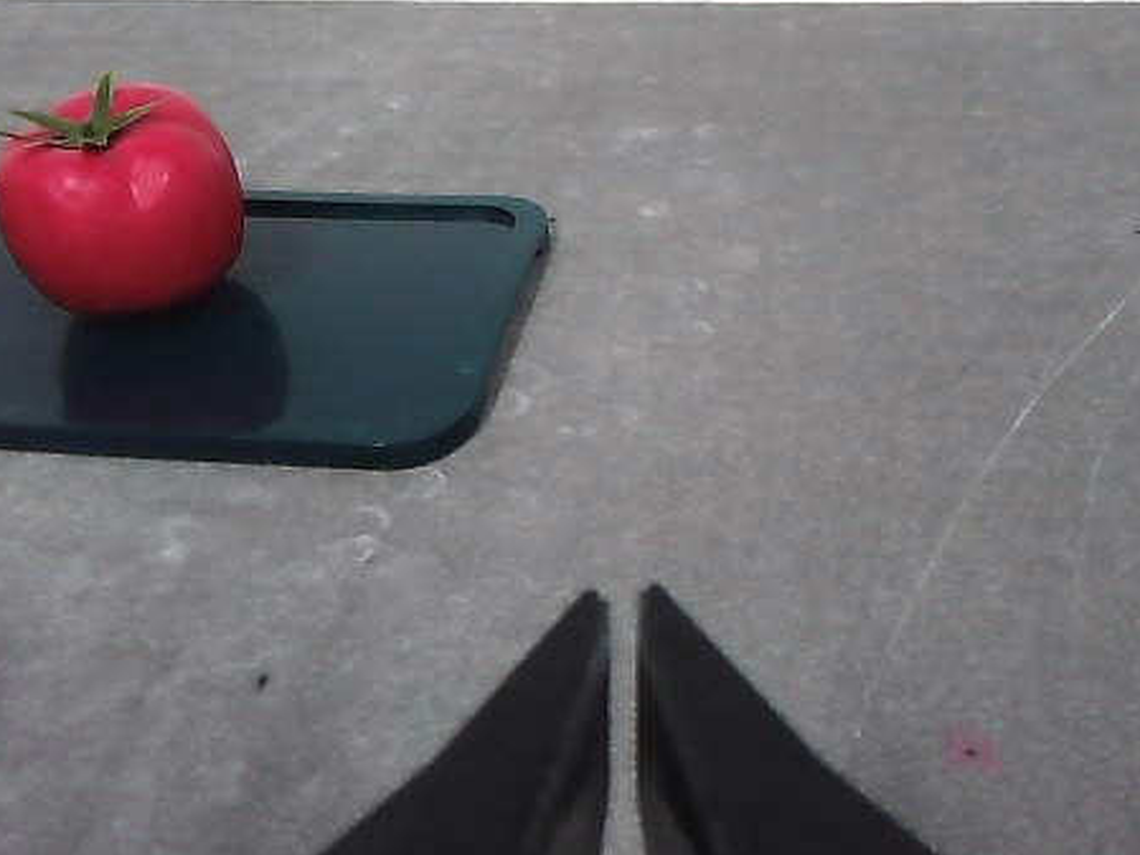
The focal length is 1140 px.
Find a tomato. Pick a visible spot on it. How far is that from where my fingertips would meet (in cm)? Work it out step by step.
Where the fingertips would meet: pixel (625, 626), depth ~ 12.3 cm
Tomato: pixel (120, 214), depth ~ 36.1 cm
Forward = object depth - fingertip depth = 36.1 - 12.3 = 23.8 cm
Right of the fingertips ~ -15.7 cm
Down from the fingertips ~ -7.3 cm
Total distance = sqrt(forward**2 + right**2 + down**2) = sqrt(23.8**2 + (-15.7)**2 + (-7.3)**2) = 29.4 cm
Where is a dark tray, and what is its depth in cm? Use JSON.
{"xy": [351, 341], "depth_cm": 38.1}
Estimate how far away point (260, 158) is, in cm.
51.8
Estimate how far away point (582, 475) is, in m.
0.325
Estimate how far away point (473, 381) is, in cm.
35.5
